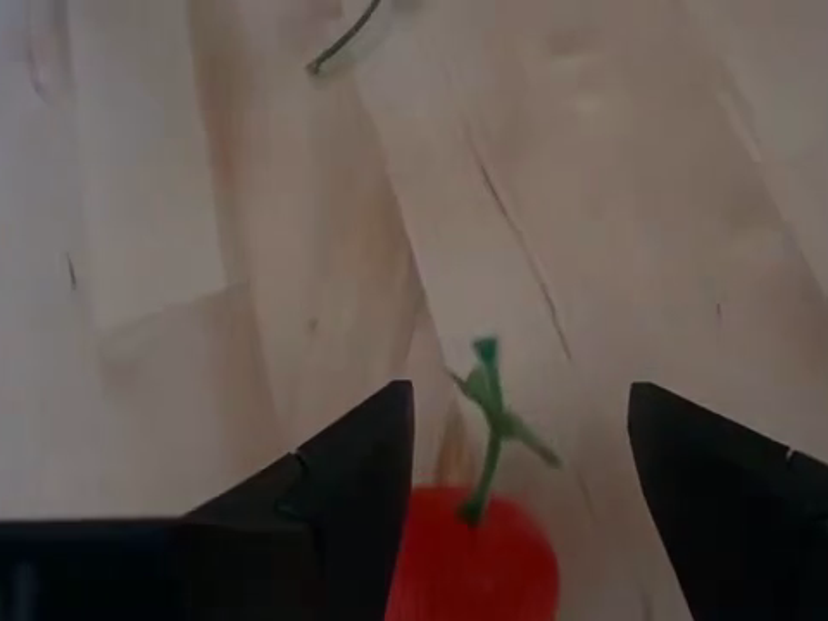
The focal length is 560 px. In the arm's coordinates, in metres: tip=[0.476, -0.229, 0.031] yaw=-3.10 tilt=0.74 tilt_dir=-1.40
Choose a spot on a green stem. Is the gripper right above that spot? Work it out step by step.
Green stem: at (499, 421)
Going straight down, the gripper lands at: (527, 437)
Error right in the image ≈ -0.007 m
Error up in the image ≈ 0.004 m
Image right, in the arm's axes = (cos(yaw), sin(yaw)) = (cos(-3.10), sin(-3.10)) = (-0.999, -0.042)
Image up, in the arm's axes = (-sin(yaw), cos(yaw)) = (0.042, -0.999)
Move = error right · image right + error up · image up = -0.007 · (-0.999, -0.042) + 0.004 · (0.042, -0.999) = (0.007, -0.004) m
Target = tip + move = (0.476, -0.229) + (0.007, -0.004) = (0.483, -0.233) m
Length of the move = √(0.007² + (-0.004)²) = 0.008 m
Lined up (within 0.02 m)? 0.008 < 0.02, so yes
